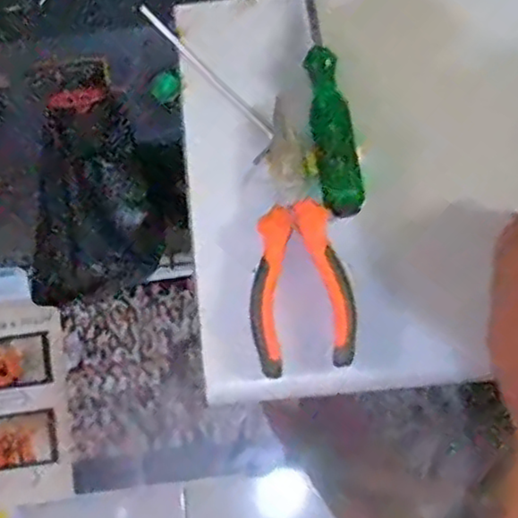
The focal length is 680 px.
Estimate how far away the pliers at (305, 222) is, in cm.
38.1
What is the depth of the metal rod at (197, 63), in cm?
41.8
